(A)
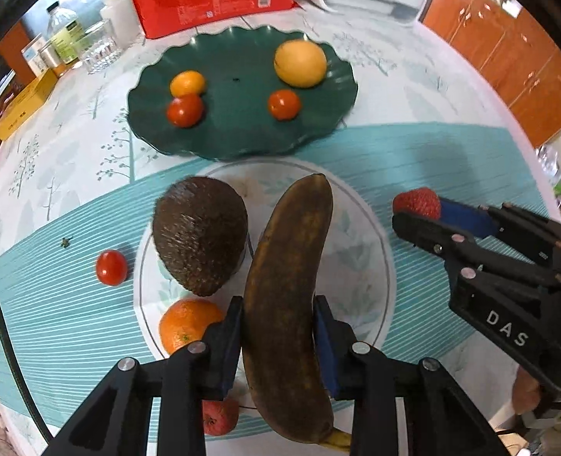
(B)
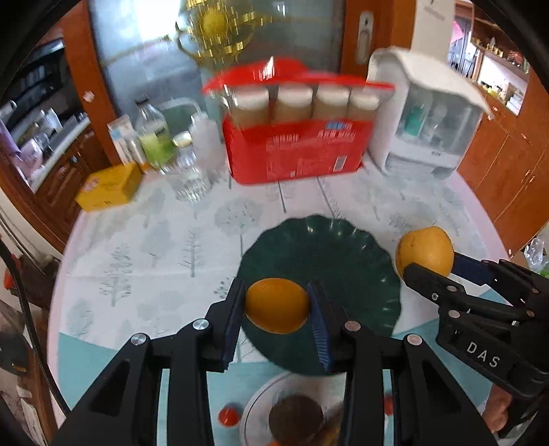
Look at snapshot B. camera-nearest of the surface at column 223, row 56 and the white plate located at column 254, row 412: the white plate located at column 254, row 412
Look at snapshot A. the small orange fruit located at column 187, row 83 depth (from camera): 189 millimetres
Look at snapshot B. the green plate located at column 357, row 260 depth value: 312 millimetres
